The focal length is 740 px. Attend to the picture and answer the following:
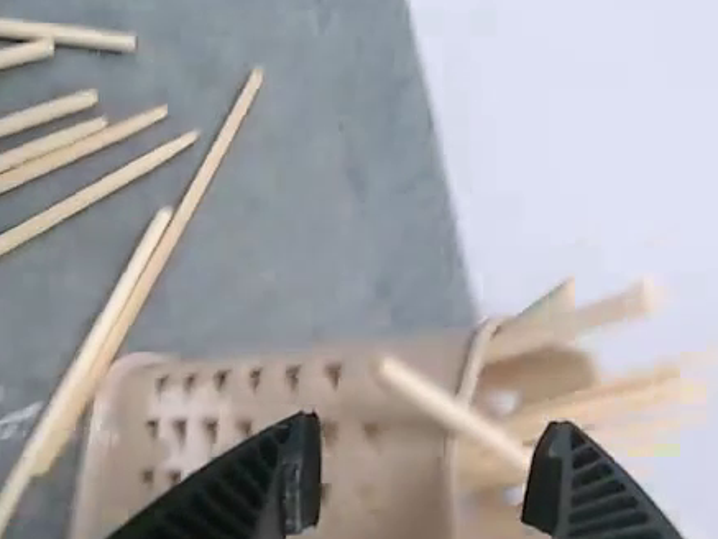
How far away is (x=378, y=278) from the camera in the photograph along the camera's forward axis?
415 millimetres

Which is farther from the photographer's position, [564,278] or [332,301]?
[564,278]

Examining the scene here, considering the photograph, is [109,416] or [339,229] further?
[339,229]

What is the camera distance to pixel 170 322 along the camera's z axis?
30.4 cm

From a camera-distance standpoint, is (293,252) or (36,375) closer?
(36,375)

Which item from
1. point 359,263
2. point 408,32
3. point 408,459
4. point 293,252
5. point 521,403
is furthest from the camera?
point 408,32

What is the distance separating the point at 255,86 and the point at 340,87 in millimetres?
65

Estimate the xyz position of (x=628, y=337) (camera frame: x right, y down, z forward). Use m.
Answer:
(0.157, 0.040, 0.427)

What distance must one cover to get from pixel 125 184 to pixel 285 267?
0.090 meters

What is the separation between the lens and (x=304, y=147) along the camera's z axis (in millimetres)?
380

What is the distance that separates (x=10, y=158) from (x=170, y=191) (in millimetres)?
66

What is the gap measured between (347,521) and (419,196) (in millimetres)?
303

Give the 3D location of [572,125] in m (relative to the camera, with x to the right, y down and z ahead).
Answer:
(0.120, -0.080, 0.416)

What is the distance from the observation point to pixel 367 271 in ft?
1.338

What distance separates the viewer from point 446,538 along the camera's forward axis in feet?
0.518

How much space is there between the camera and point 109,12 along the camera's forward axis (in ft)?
0.983

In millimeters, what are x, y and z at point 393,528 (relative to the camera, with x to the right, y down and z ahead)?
(8, 59, 167)

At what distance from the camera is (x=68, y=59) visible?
0.283m

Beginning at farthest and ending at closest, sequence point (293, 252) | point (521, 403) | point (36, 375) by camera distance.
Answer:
point (293, 252) > point (36, 375) > point (521, 403)

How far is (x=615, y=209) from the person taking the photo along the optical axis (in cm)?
41.4

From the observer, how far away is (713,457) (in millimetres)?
416

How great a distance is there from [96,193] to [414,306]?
210 mm

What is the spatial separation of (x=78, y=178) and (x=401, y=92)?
22.8 centimetres
